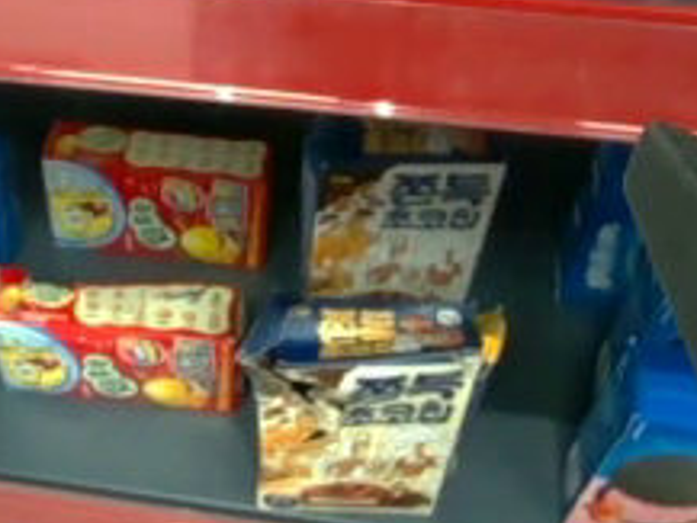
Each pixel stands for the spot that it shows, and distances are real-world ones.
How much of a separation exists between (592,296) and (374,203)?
17.7cm

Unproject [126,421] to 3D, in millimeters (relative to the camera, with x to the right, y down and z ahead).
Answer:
(-134, 97, 623)

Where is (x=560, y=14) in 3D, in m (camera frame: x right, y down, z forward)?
(0.053, -0.065, 0.290)

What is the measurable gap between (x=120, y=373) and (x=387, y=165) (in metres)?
0.195

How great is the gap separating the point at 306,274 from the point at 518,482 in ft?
0.545

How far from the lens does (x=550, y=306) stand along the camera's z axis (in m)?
0.700

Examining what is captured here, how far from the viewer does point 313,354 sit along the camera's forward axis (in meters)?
0.514

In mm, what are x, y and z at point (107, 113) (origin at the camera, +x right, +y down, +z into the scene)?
(-154, -93, 653)

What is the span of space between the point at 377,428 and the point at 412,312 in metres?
0.063

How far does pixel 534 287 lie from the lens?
2.320 feet

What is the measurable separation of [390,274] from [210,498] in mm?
167

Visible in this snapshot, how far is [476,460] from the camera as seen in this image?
633 mm

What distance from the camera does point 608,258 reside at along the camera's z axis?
2.203ft

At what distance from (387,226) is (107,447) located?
0.681ft

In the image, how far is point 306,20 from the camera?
290 mm

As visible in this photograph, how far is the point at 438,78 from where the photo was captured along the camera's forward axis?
300 millimetres

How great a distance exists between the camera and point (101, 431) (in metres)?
0.617

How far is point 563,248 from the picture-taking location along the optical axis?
71.1 centimetres
